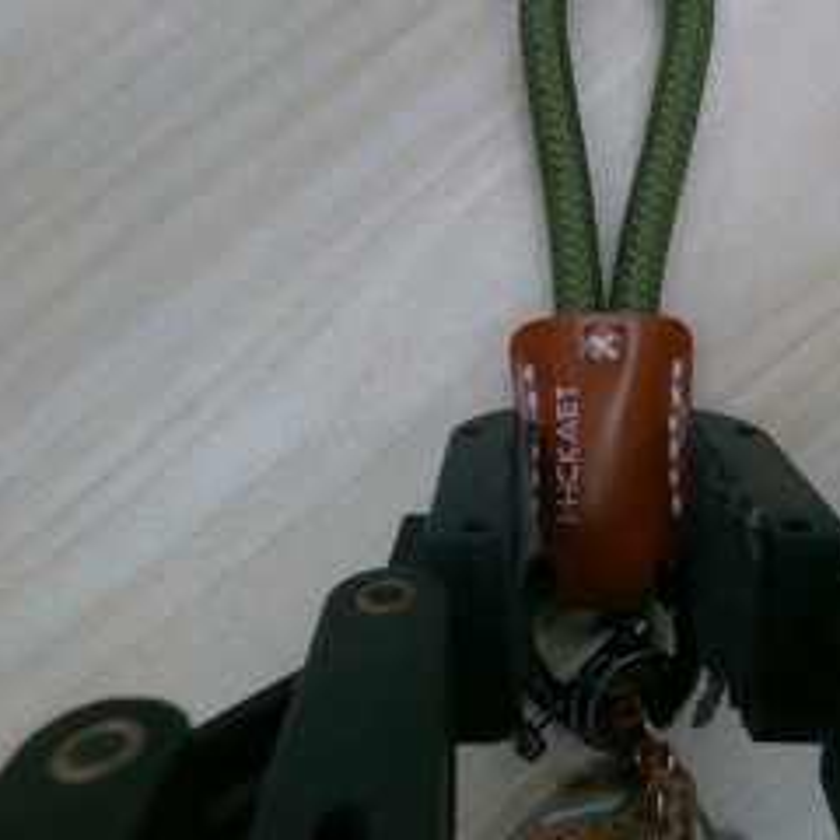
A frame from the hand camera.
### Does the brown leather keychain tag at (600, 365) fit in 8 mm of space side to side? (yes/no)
no

